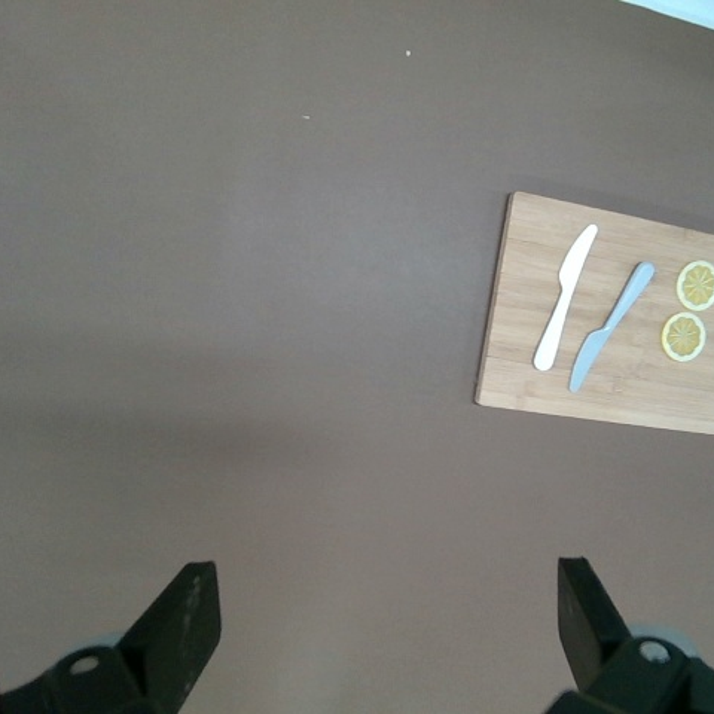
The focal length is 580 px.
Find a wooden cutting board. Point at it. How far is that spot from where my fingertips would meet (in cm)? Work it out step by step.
Where the fingertips would meet: at (388, 569), depth ≈ 16.4 cm
Wooden cutting board: at (635, 386), depth ≈ 68.2 cm
Forward = object depth − fingertip depth = 68.2 − 16.4 = 51.8 cm
Right of the fingertips ≈ 26.0 cm
Down from the fingertips ≈ -2.8 cm
Straight-line distance = √(forward² + right² + down²) = √(51.8² + 26.0² + (-2.8)²) = 58.0 cm
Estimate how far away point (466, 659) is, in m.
0.691
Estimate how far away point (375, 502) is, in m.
0.644
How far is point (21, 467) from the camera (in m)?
0.565
